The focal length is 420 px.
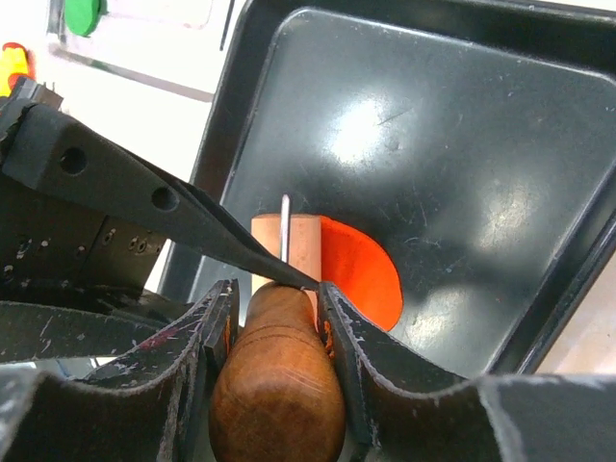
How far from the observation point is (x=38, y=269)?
0.431 feet

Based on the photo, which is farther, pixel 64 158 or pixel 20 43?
pixel 20 43

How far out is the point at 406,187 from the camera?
0.754ft

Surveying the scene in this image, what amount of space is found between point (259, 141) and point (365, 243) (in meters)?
0.108

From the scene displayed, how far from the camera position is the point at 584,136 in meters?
0.184

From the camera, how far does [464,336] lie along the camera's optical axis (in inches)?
8.39

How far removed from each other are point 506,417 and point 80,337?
0.440 ft

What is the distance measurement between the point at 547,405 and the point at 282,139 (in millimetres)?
259

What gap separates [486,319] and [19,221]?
0.199m

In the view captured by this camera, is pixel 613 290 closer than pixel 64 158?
No

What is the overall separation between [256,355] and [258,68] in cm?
24.1

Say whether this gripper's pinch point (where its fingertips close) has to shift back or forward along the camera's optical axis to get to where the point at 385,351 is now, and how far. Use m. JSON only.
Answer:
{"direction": "back", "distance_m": 0.064}

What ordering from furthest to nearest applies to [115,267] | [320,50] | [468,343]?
[320,50]
[468,343]
[115,267]

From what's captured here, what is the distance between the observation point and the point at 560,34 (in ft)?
0.570

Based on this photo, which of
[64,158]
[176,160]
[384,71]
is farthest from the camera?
[176,160]

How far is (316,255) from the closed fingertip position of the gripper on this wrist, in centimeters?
5.6

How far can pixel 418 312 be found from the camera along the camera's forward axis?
0.744 feet

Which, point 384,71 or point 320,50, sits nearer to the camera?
point 384,71

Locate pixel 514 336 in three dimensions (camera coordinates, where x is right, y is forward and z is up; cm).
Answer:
(9.8, 20.0, -5.0)

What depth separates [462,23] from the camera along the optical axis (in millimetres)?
204

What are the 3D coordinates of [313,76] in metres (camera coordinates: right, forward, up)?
(0.003, 0.264, 0.098)

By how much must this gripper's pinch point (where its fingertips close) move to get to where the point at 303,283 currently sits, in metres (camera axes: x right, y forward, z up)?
(0.009, 0.025, 0.000)

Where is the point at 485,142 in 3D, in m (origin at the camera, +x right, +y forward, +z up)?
(0.086, 0.207, 0.043)

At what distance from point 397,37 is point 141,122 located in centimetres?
24.5

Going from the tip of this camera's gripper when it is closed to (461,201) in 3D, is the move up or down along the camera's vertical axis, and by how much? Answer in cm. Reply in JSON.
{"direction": "up", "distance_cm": 3.6}

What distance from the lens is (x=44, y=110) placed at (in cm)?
10.6

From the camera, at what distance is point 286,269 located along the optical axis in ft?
0.556
